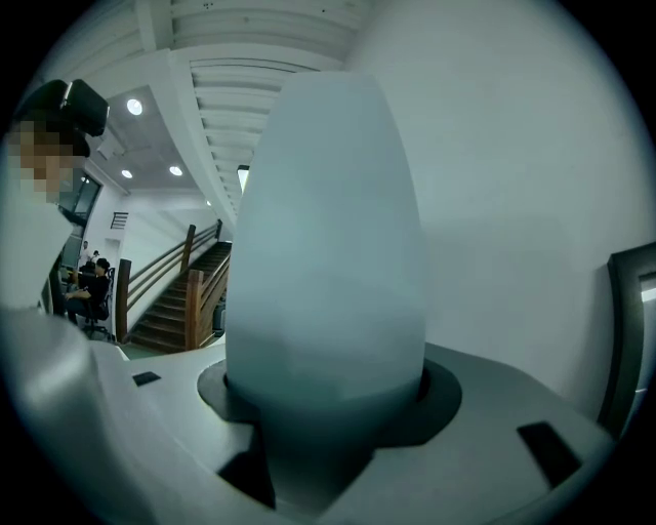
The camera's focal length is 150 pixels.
Relative to the camera, the surface at column 296, row 159 sits at a depth of 0.076 metres.
Of the surface at column 196, row 249 and the surface at column 254, row 235, the camera is farther from the surface at column 196, row 249.
Comparing the surface at column 444, row 170 and the surface at column 283, row 247, the more distant object is the surface at column 444, row 170.
